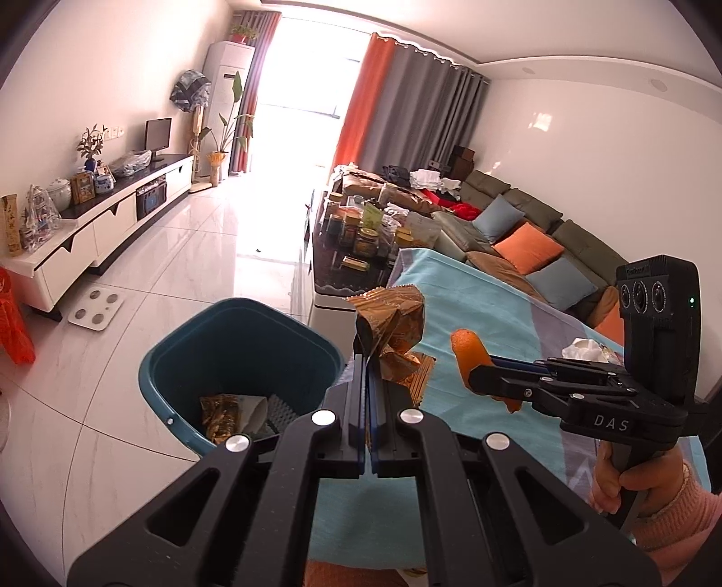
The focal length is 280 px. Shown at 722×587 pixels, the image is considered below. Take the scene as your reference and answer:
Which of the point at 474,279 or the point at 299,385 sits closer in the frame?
the point at 299,385

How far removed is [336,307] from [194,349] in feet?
1.802

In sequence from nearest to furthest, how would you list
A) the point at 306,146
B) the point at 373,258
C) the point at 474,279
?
the point at 474,279
the point at 373,258
the point at 306,146

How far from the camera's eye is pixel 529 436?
21.8cm

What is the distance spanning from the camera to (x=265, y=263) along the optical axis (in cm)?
169.5

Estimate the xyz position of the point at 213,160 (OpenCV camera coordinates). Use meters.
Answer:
(-1.751, -1.505, 2.624)

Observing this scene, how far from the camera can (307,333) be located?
311 millimetres

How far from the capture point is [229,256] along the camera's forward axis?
5.376 ft

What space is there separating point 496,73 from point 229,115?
11.591 feet

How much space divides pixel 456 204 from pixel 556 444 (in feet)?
9.394

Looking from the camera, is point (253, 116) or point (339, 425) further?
point (253, 116)

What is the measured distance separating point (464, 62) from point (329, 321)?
4089mm

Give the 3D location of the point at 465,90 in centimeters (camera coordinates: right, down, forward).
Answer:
(151.3, -297.5, 313.4)

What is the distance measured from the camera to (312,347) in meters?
0.317

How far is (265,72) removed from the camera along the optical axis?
2.598 metres

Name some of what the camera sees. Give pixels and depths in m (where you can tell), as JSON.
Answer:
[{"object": "teal bin", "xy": [239, 356], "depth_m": 0.330}, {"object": "floor", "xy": [181, 252], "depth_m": 1.500}, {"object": "bench", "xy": [487, 325], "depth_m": 0.373}, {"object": "crumpled gold foil wrapper", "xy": [396, 333]}]

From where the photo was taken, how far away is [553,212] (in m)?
1.950

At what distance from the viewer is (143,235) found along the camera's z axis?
1502 millimetres
